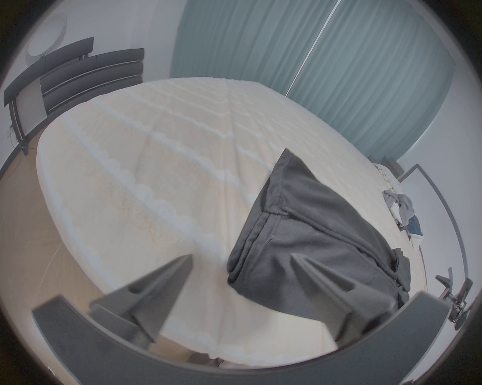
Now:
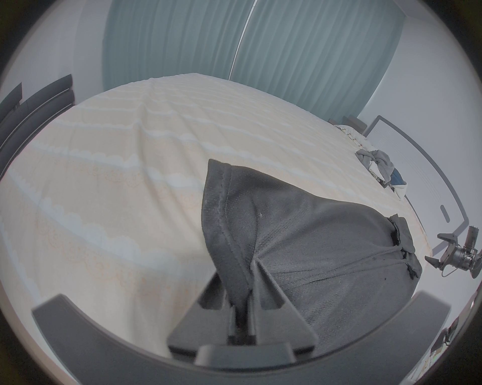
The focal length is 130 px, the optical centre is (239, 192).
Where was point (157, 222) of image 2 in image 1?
[244, 171]
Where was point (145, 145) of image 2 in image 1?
[234, 130]
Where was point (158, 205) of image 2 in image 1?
[245, 164]
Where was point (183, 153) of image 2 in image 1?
[258, 144]
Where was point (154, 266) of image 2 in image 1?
[241, 189]
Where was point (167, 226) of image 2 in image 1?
[249, 175]
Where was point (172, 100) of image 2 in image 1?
[246, 105]
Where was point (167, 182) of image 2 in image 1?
[250, 155]
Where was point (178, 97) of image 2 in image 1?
[249, 104]
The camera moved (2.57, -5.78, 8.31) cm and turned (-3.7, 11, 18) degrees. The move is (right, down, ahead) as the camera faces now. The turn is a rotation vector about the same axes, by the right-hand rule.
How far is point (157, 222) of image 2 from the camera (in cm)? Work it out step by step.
In image 1: (244, 171)
Lens distortion: too large to triangulate
Depth: about 8.8 cm
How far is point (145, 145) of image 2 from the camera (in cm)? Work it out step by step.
In image 1: (234, 130)
Lens distortion: too large to triangulate
Depth: about 13.2 cm
